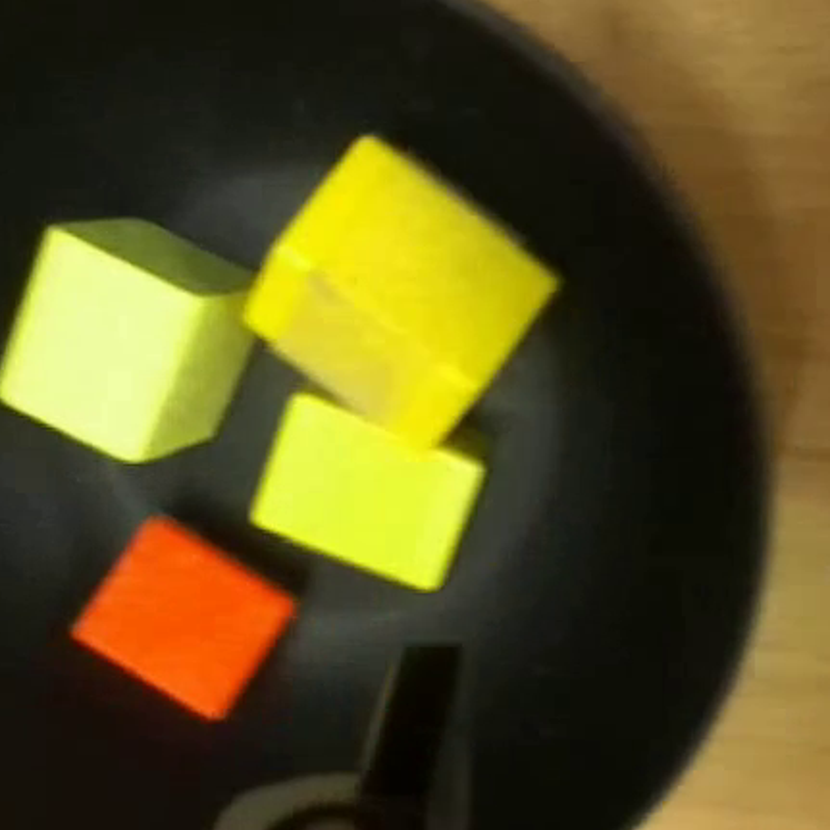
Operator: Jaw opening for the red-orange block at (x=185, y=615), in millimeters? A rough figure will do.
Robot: 33 millimeters
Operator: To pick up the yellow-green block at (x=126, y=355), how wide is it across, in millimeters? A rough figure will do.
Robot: 40 millimeters
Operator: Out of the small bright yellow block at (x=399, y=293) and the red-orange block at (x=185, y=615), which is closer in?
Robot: the small bright yellow block
